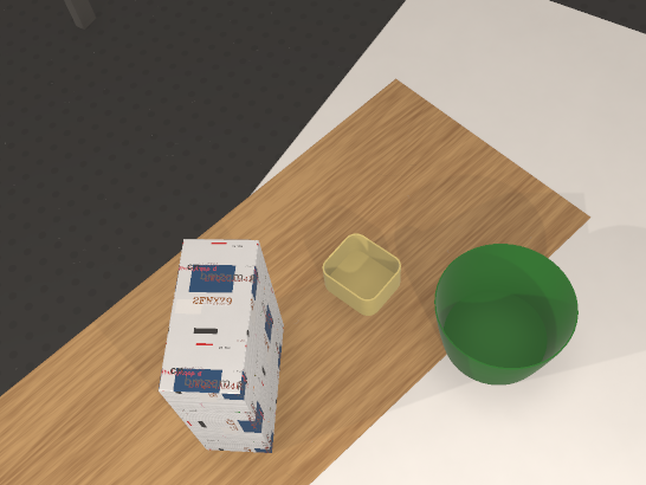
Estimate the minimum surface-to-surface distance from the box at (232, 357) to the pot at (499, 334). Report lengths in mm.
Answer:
about 149 millimeters
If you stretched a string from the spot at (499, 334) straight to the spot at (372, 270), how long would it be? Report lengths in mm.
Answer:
about 146 millimeters
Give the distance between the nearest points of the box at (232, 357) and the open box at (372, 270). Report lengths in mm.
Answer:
about 60 millimeters
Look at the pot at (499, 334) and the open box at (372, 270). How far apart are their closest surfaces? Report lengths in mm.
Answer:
about 51 millimeters
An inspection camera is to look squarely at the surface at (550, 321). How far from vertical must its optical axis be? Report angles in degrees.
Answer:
about 79°
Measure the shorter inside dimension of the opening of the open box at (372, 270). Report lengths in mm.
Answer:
about 56 millimeters
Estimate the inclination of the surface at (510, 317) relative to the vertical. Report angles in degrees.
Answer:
about 90°
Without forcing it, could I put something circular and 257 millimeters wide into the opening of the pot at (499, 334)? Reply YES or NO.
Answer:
NO
